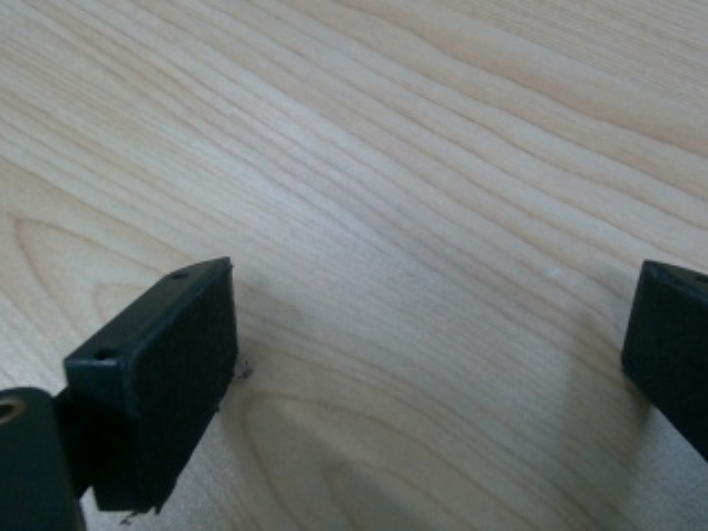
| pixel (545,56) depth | 5.5 in. |
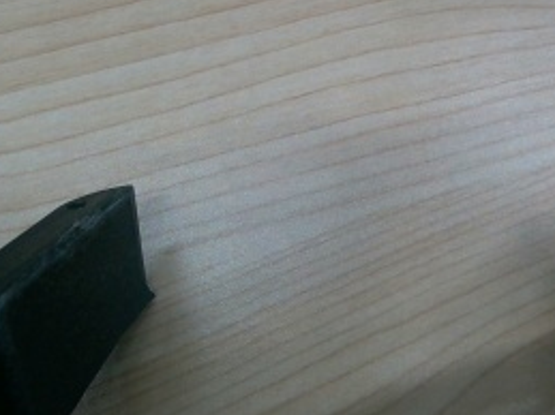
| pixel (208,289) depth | 4.0 in. |
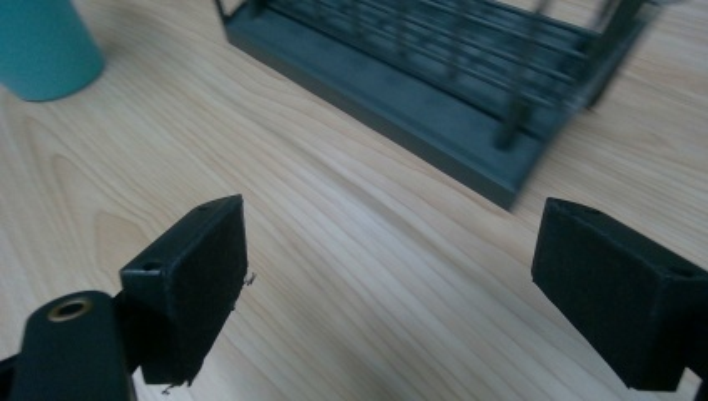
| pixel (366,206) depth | 6.8 in. |
